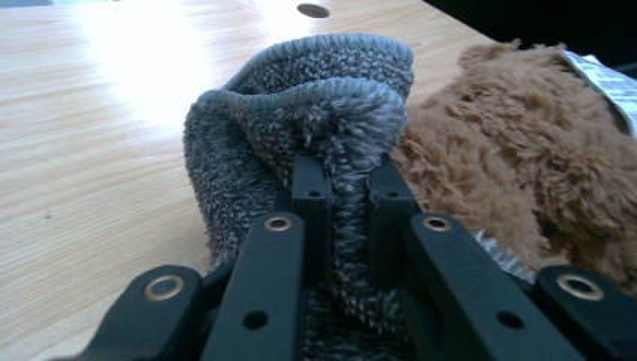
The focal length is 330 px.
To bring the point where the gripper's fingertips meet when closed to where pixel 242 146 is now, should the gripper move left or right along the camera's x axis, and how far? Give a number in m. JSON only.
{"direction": "left", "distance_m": 0.036}

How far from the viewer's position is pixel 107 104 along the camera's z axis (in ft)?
0.886

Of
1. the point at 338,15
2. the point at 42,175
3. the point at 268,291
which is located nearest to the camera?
the point at 268,291

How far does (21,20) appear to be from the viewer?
1.077 feet

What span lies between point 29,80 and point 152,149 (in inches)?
5.32

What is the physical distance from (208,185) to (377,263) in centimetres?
8.5

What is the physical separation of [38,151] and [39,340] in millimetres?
136

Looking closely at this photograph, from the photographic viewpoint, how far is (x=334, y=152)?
0.100 metres

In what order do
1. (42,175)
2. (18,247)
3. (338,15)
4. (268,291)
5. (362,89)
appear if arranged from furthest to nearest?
(338,15) → (42,175) → (18,247) → (362,89) → (268,291)

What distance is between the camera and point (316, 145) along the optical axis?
105 mm

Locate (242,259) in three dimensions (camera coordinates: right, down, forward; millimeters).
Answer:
(-15, 16, 65)

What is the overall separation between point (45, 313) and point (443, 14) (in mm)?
657

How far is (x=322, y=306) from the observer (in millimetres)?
95

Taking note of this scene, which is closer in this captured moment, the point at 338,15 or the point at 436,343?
the point at 436,343

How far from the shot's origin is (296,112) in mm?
107

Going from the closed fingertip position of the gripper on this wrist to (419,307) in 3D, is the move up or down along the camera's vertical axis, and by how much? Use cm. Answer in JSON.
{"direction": "down", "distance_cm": 3.3}

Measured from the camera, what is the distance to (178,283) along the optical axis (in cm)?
6.3

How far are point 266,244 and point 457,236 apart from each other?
0.138ft

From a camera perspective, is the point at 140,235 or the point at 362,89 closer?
the point at 362,89

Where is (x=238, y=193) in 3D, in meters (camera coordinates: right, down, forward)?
(-0.032, 0.005, 0.129)

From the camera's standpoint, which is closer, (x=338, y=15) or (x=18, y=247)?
(x=18, y=247)

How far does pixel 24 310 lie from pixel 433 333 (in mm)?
199

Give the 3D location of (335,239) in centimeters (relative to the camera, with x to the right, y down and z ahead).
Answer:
(0.5, 1.7, 9.5)

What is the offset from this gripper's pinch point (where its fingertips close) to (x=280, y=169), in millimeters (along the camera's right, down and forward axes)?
(-19, 0, 11)

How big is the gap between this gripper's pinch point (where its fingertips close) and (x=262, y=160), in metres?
0.034

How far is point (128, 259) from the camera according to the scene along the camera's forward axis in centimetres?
18.8

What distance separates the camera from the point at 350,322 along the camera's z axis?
9.3 centimetres
